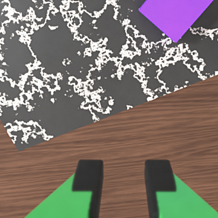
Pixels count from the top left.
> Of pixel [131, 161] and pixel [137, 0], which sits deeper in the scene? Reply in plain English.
The farther one is pixel [131, 161].
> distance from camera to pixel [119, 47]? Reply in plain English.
The depth is 33.9 centimetres.
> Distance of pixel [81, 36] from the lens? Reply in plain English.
About 33.8 centimetres from the camera.
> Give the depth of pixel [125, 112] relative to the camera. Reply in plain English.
Close to 36.4 centimetres.
